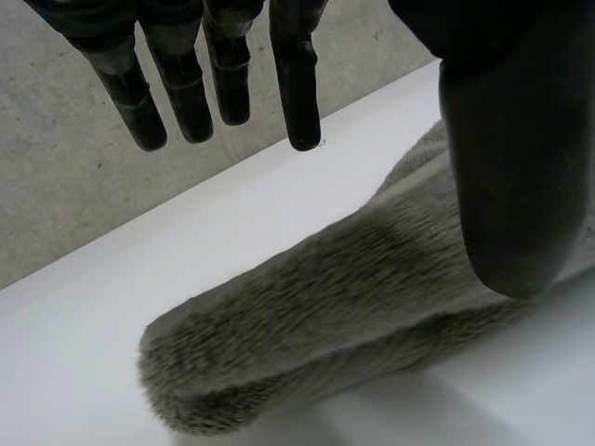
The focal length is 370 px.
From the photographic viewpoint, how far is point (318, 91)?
745mm

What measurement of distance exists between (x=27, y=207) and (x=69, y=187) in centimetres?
6.3

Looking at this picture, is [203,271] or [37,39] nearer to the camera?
[203,271]

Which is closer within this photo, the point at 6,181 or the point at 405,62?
the point at 6,181

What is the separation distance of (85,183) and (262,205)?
11.92 inches

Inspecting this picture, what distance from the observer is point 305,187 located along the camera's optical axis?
19.51 inches

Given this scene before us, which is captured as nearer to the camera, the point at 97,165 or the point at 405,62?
the point at 97,165

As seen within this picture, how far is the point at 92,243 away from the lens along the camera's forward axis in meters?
0.566

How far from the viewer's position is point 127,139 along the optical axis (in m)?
0.589

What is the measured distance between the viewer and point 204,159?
2.160ft

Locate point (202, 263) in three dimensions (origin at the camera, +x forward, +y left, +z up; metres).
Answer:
(0.406, 0.107, -0.042)

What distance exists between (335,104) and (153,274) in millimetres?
530

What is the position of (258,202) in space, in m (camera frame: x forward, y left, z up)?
(0.499, 0.054, 0.033)

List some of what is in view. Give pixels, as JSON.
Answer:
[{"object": "table", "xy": [74, 353]}, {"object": "towel", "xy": [325, 306]}]

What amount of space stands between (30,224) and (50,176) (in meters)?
0.079

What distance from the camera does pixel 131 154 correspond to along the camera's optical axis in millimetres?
596

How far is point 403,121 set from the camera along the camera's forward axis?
58.8 centimetres

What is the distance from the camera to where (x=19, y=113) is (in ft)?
1.686
